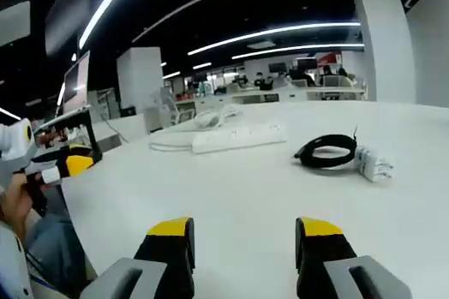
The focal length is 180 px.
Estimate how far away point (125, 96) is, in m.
4.152
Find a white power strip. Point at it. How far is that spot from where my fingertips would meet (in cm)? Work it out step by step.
Where the fingertips would meet: pixel (259, 215), depth ≈ 12.8 cm
White power strip: pixel (240, 137), depth ≈ 38.6 cm
Ahead = object depth - fingertip depth = 38.6 - 12.8 = 25.8 cm
Right of the fingertips ≈ -2.0 cm
Down from the fingertips ≈ -6.4 cm
Straight-line distance = √(ahead² + right² + down²) = √(25.8² + (-2.0)² + (-6.4)²) = 26.7 cm
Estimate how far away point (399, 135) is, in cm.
32.0
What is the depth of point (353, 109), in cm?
67.5
